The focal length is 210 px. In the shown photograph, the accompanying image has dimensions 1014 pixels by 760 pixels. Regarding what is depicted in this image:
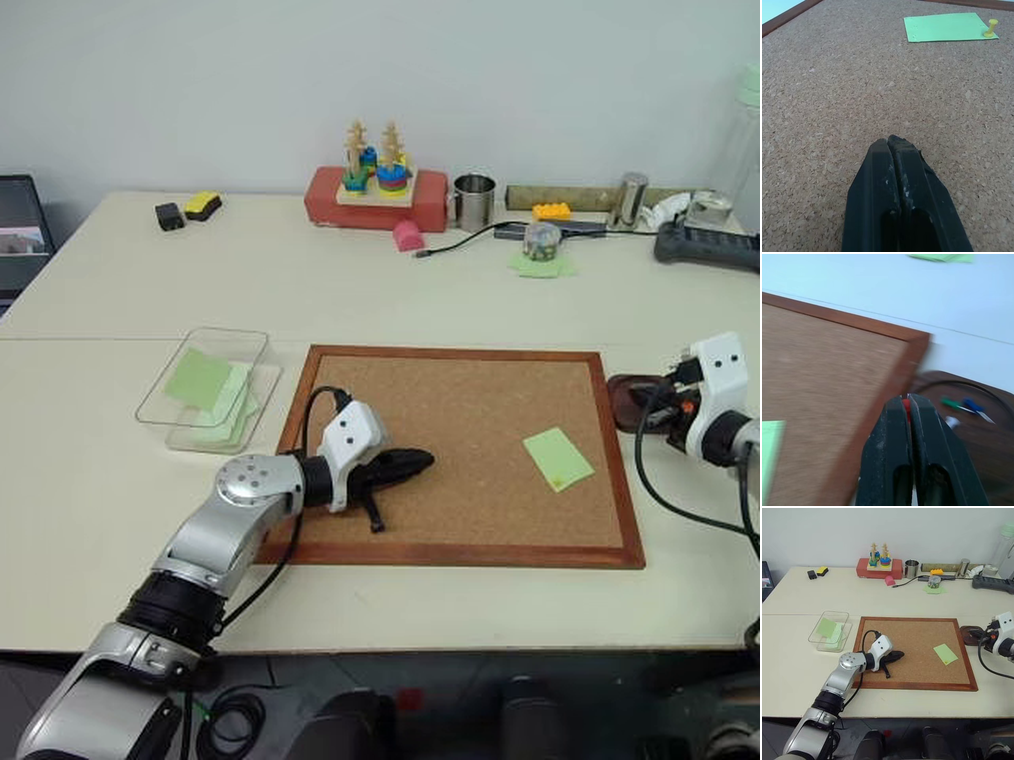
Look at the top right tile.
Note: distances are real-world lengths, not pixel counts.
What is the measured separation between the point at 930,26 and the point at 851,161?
0.15 metres

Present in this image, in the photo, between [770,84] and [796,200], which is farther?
[770,84]

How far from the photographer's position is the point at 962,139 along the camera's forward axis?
113mm

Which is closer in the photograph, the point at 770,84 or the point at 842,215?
the point at 842,215

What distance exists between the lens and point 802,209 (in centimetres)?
8.8

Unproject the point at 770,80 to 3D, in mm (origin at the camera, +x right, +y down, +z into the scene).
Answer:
(-87, -34, 145)

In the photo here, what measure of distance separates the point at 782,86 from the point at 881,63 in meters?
0.07

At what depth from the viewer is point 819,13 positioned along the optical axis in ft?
0.72

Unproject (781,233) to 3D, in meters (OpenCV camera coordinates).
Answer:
(-0.044, 0.045, 0.081)

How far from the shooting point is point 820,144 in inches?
4.31

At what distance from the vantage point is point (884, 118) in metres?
0.12

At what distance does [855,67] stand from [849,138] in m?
0.07

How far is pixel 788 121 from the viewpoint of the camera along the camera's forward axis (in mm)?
120

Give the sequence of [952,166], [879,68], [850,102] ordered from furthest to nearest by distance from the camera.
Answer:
[879,68] → [850,102] → [952,166]

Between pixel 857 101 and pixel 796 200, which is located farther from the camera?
pixel 857 101

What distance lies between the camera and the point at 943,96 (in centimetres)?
13.4

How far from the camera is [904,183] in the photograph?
64mm

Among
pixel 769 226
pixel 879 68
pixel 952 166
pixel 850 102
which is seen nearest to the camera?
pixel 769 226

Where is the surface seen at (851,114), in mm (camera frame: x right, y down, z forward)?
(-22, -7, 123)

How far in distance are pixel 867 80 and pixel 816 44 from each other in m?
0.07

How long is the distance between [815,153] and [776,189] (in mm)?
25

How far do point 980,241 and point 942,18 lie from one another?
197 millimetres

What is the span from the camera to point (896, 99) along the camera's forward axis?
0.13 m
